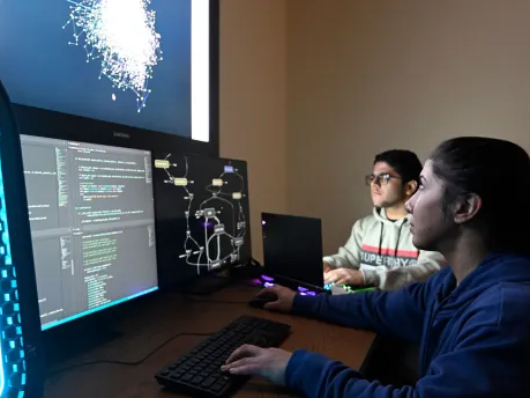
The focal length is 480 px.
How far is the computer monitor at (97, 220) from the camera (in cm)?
91.3
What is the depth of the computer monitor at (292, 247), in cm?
142.2
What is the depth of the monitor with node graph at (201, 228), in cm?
132.2
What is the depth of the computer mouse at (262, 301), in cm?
126.5
